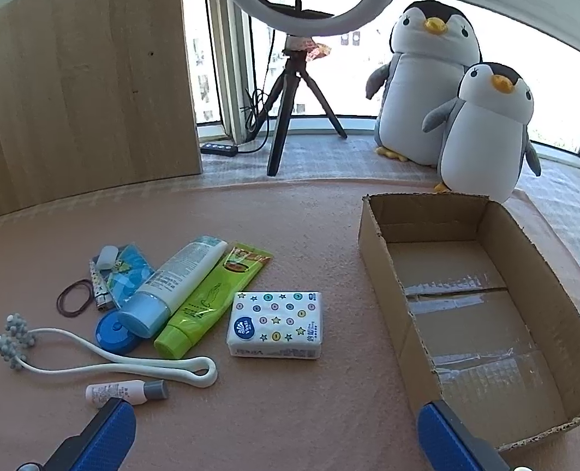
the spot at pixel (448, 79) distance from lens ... 439 mm
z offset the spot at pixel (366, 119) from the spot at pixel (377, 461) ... 442 mm
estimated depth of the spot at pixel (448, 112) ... 415 mm
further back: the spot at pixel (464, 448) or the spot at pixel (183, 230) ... the spot at pixel (183, 230)
